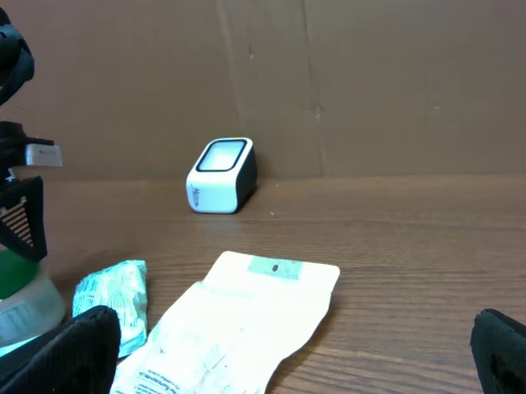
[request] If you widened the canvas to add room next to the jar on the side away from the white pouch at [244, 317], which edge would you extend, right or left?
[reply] left
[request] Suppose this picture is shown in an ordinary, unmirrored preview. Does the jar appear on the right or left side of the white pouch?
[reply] left
